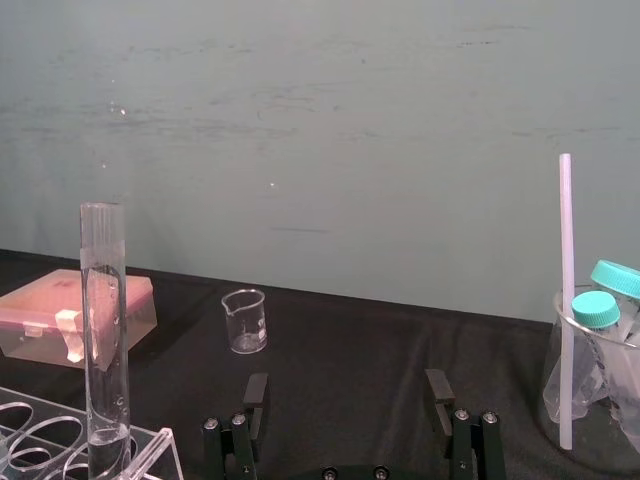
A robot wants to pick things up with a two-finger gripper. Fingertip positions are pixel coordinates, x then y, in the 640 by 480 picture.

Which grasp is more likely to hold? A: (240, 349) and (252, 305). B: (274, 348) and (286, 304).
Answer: A

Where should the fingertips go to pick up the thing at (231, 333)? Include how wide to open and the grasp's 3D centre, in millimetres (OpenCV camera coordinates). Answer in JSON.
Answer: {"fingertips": [[214, 330], [278, 320]], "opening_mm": 60, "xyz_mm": [-73, 75, 373]}

